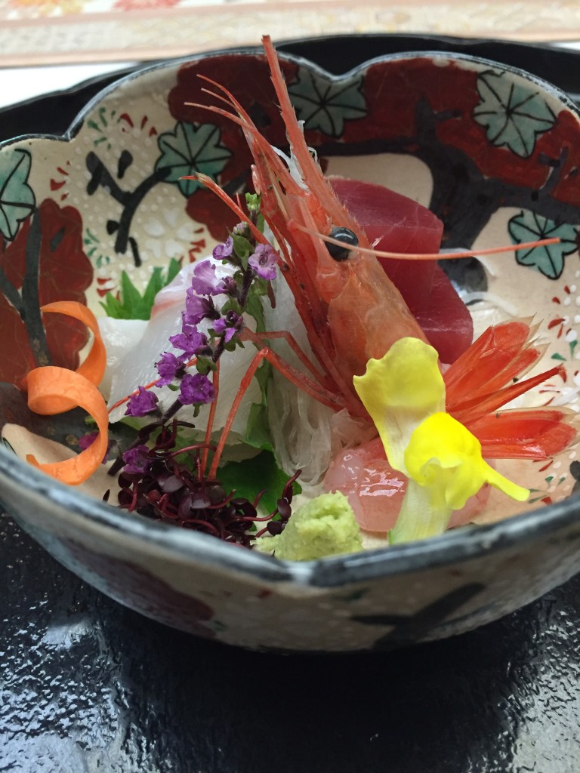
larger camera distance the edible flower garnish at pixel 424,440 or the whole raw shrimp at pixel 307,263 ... whole raw shrimp
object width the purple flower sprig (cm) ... 1.3
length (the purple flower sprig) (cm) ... 6.1
